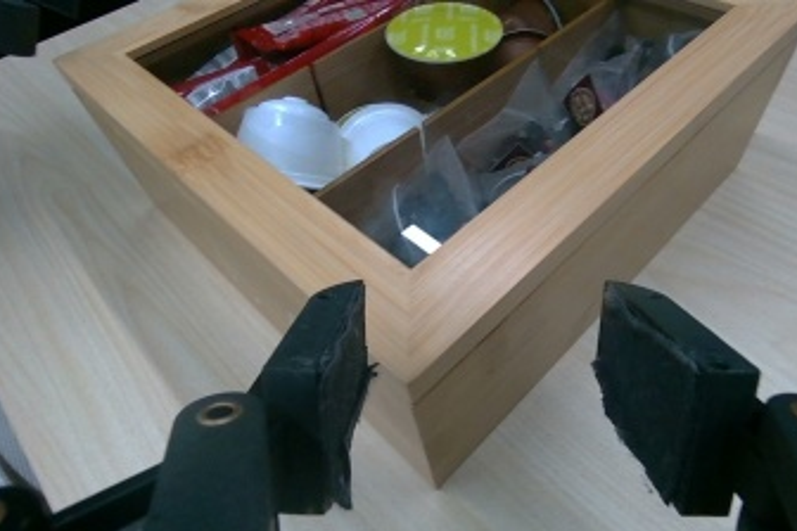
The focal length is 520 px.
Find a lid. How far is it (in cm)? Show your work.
Pixel: (444, 32)
Endpoints: (387, 33), (501, 33)
Size in the image = 501 - 387 = 114 px
Physical size ~ 5.2 cm
Depth = focal length * physical size / size in the image = 520 * 5.2 / 114 = 23.7 cm
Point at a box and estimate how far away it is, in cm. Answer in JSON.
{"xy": [477, 314], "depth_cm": 12.7}
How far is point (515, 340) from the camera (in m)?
0.157
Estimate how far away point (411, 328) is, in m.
0.126
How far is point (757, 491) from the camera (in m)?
0.067
